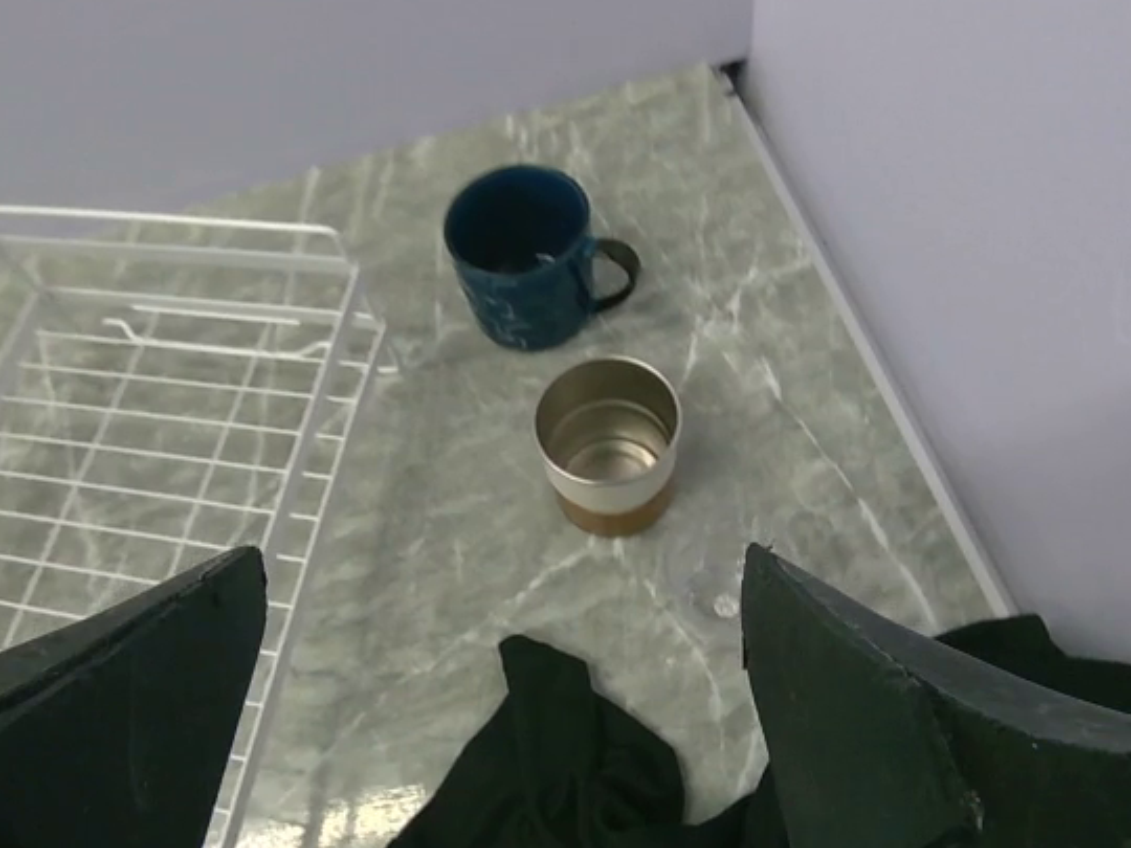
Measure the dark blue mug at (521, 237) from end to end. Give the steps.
True span ≈ 11.3 cm
Edge pixels: (479, 176), (583, 326)
Apparent span = √((583 − 479)² + (326 − 176)²) = 183 px
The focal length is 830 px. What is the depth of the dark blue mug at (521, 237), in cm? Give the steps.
Distance from the camera = focal length × true span ÷ apparent span = 830 × 11.3 ÷ 183 = 51.3 cm
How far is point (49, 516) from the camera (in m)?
0.55
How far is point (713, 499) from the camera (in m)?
0.48
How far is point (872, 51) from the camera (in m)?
0.47
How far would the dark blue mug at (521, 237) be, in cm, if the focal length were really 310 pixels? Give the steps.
Distance from the camera = focal length × true span ÷ apparent span = 310 × 11.3 ÷ 183 = 19.1 cm
